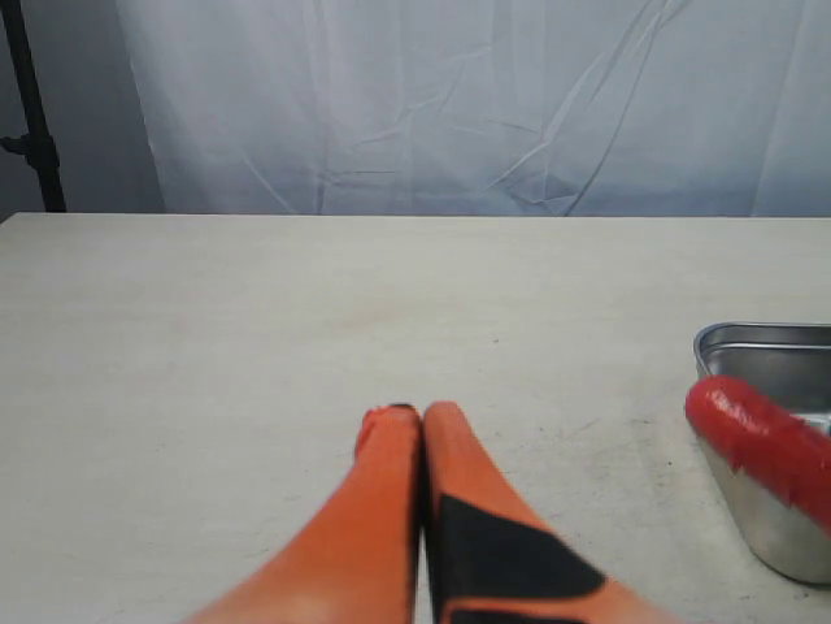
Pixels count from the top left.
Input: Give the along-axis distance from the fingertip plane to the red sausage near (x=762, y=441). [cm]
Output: Estimated 15.4 cm.
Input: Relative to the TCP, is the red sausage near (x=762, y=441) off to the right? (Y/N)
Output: Y.
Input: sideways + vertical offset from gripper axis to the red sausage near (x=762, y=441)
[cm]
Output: Move 16.1 cm to the right and 10.2 cm down.
